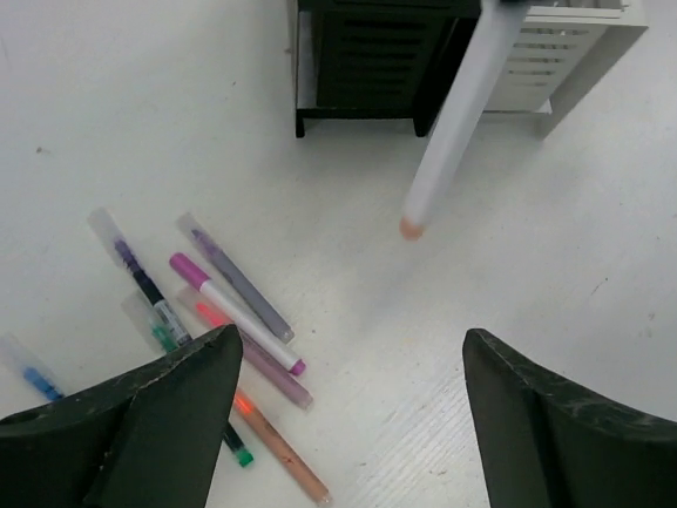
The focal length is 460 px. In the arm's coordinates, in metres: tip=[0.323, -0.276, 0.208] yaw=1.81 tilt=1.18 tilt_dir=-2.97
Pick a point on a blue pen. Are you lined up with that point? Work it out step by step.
Blue pen: at (35, 370)
Going straight down, the gripper lands at: (318, 384)
Gap right in the image ~ -0.186 m
Gap up in the image ~ 0.005 m
Image right, in the arm's axes = (cos(yaw), sin(yaw)) = (cos(1.81), sin(1.81)) = (-0.237, 0.972)
Image up, in the arm's axes = (-sin(yaw), cos(yaw)) = (-0.972, -0.237)
Move = gap right * image right + gap up * image up = -0.186 * (-0.237, 0.972) + 0.005 * (-0.972, -0.237) = (0.039, -0.182) m
Target = tip + move = (0.323, -0.276) + (0.039, -0.182) = (0.362, -0.458) m
Distance to move = sqrt(0.039**2 + (-0.182)**2) = 0.186 m
Lined up (within 0.02 m)? 0.186 >= 0.02, so no
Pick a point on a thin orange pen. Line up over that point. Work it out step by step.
Thin orange pen: at (249, 411)
Going straight down, the gripper lands at: (318, 384)
Gap right in the image ~ -0.046 m
Gap up in the image ~ -0.019 m
Image right, in the arm's axes = (cos(yaw), sin(yaw)) = (cos(1.81), sin(1.81)) = (-0.237, 0.972)
Image up, in the arm's axes = (-sin(yaw), cos(yaw)) = (-0.972, -0.237)
Move = gap right * image right + gap up * image up = -0.046 * (-0.237, 0.972) + (-0.019) * (-0.972, -0.237) = (0.029, -0.040) m
Target = tip + move = (0.323, -0.276) + (0.029, -0.040) = (0.352, -0.316) m
Distance to move = sqrt(0.029**2 + (-0.040)**2) = 0.049 m
Lined up to begin with (within 0.02 m)? 0.049 >= 0.02, so no
